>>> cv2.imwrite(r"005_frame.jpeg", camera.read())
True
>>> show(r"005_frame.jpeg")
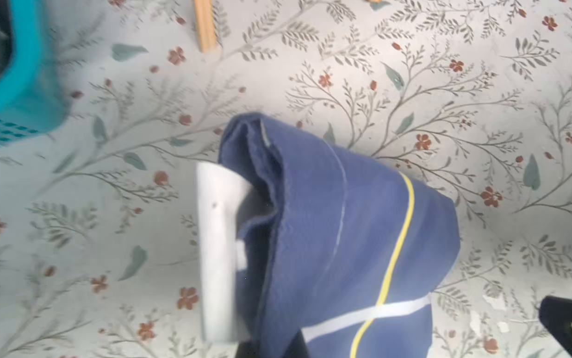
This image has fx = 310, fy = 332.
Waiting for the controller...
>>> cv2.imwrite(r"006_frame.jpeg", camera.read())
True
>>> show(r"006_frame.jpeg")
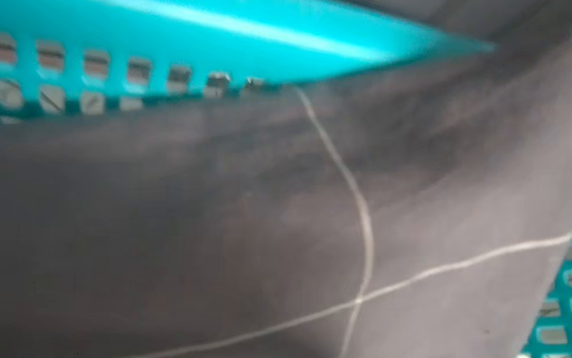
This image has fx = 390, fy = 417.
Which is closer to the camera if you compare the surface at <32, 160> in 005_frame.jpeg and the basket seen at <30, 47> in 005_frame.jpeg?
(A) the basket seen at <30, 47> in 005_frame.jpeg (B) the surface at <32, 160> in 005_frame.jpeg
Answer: A
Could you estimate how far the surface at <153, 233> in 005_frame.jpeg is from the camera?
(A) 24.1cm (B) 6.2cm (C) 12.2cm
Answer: A
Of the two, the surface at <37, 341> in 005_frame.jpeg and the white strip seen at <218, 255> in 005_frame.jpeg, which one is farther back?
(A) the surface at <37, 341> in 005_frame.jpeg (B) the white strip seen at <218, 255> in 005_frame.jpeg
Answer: A
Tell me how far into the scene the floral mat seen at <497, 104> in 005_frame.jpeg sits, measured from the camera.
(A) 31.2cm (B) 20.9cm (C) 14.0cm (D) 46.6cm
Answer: A
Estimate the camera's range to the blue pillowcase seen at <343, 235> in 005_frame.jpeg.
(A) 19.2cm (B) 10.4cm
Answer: B
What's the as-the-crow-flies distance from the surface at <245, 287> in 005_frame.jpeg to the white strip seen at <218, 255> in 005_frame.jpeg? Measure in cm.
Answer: 1.3cm
